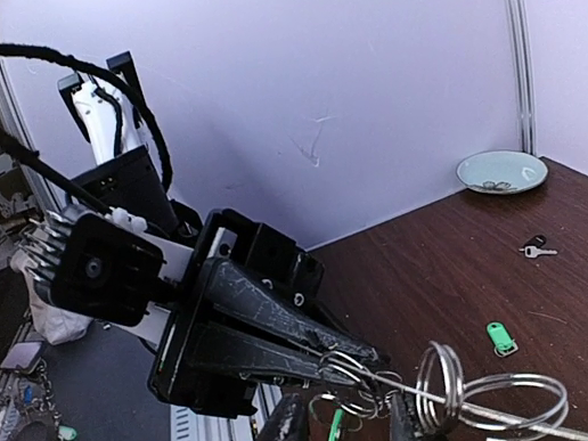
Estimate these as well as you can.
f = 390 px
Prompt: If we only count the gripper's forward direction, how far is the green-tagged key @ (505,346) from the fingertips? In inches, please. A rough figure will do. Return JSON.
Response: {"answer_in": 10}

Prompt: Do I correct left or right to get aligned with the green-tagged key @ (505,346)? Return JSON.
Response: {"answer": "right"}

